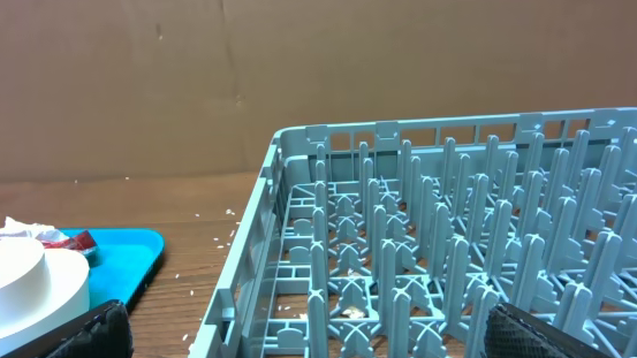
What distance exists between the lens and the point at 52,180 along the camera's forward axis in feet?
2.158

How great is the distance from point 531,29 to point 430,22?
142 mm

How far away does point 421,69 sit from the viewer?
0.557 m

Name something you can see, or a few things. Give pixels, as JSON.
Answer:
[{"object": "dish rack", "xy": [461, 244]}]

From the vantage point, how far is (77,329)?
0.241ft

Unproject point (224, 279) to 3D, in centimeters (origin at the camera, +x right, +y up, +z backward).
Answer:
(-5.6, -6.0, -21.9)

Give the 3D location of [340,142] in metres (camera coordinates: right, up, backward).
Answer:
(0.029, 0.050, -0.512)

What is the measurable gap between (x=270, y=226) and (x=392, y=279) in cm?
11.8

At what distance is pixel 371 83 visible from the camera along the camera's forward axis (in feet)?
1.863

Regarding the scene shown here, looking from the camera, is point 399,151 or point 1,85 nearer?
point 399,151

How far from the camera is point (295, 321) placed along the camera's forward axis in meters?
0.283

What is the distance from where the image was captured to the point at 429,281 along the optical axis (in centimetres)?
34.3

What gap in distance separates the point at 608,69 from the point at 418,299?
48.3cm

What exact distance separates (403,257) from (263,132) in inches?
12.98

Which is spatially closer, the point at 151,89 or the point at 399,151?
the point at 399,151

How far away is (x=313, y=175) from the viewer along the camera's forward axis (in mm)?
511

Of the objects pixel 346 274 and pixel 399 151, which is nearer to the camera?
pixel 346 274

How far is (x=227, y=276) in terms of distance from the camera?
0.220m
